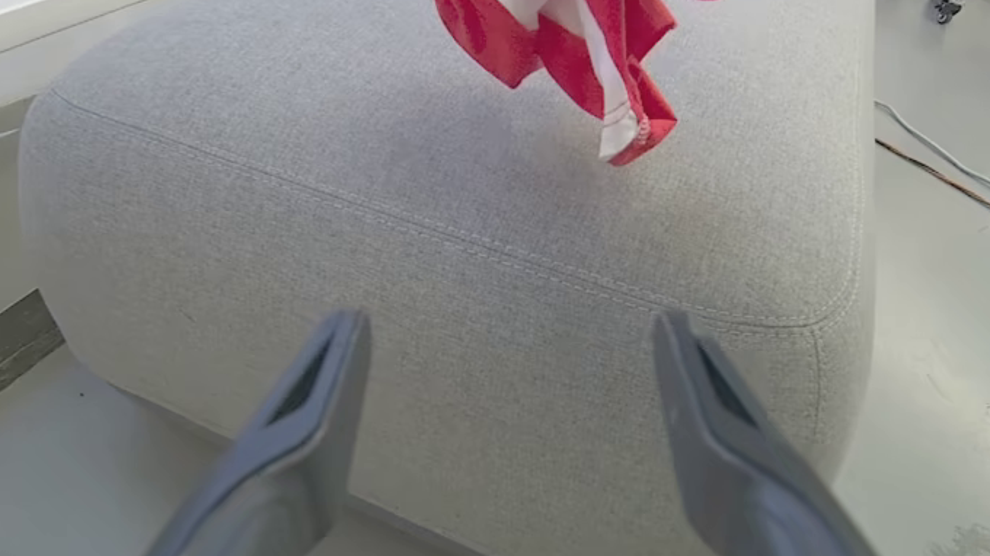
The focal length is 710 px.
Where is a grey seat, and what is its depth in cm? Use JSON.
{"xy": [428, 201], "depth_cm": 37.0}
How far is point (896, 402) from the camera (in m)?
0.759
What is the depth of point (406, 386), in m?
0.387
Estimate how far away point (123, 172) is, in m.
0.409
